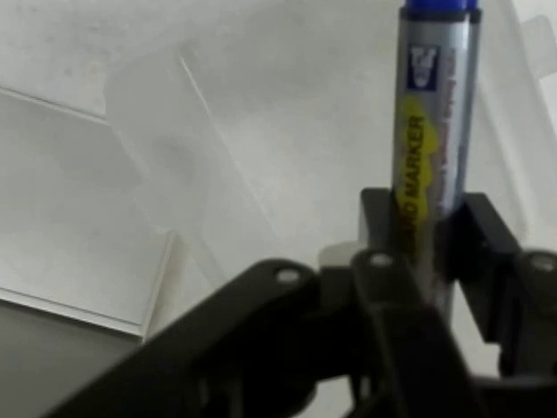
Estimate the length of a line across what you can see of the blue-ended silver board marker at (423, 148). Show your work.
Physical span: about 1.7 cm
Edges: (394, 146), (466, 152)
Span in pixels = sqrt((466 - 394)^2 + (152 - 146)^2) = 72 px
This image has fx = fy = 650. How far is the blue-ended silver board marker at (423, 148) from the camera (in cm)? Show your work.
Depth = focal length * physical span / span in pixels = 650 * 1.7 / 72 = 15.3 cm
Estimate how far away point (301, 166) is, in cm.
28.4
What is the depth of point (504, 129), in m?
0.28
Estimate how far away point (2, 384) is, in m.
0.26
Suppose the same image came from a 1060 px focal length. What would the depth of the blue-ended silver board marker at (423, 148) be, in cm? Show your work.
Depth = focal length * physical span / span in pixels = 1060 * 1.7 / 72 = 25.0 cm
